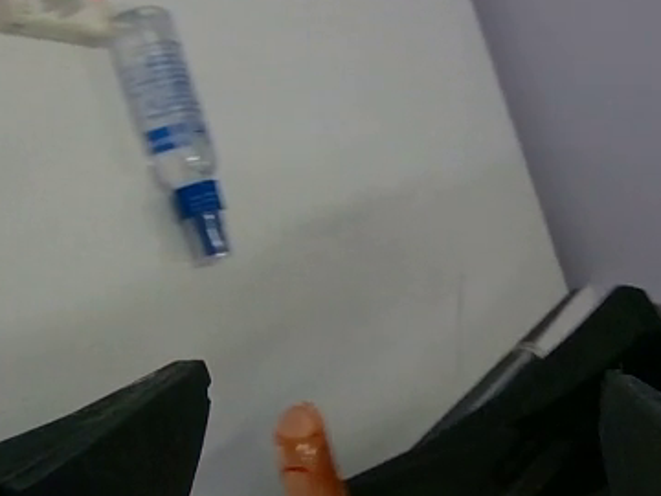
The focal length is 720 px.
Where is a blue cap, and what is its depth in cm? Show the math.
Position in the image: (201, 204)
Edges: (194, 184), (214, 255)
Span in pixels = √((214 − 194)² + (255 − 184)²) = 74 px
Physical span ≈ 3.7 cm
Depth = focal length × physical span / span in pixels = 720 × 3.7 / 74 = 36.0 cm
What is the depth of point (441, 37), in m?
0.683
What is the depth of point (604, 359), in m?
0.212
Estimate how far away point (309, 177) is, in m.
0.479
